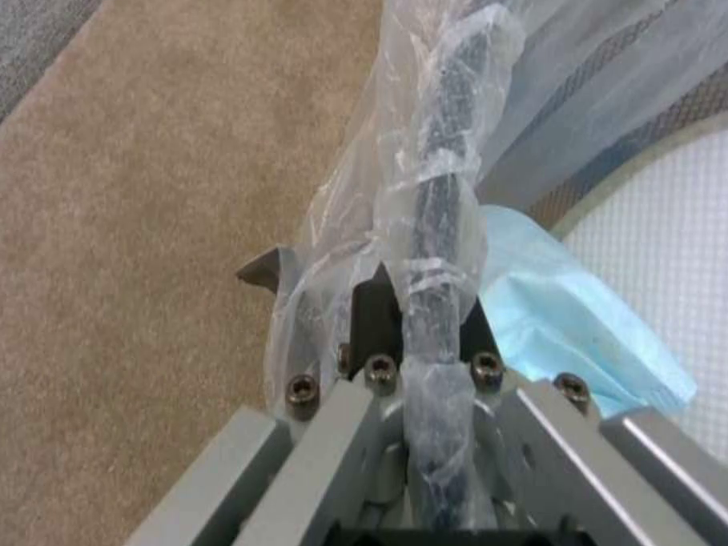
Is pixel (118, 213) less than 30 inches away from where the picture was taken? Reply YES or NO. YES
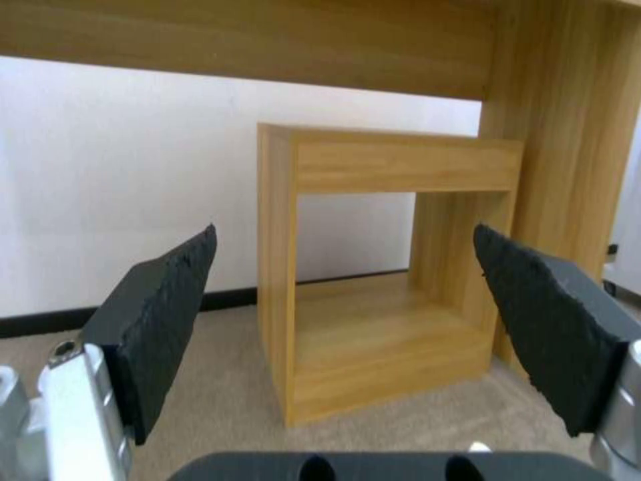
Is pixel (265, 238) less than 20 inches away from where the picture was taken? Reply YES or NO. NO
